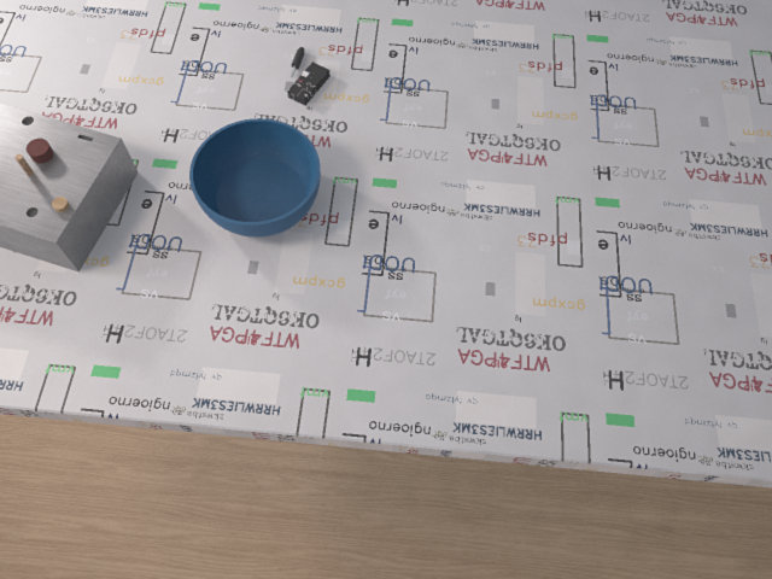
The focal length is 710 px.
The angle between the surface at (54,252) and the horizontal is 90 degrees.
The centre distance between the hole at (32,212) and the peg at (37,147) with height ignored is 0.07m.
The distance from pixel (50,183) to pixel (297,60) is 0.33m.
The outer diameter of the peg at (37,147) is 0.02m.
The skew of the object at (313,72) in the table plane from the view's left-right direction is 60 degrees.
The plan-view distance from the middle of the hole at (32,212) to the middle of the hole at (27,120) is 0.12m.
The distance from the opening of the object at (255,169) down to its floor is 0.05m.
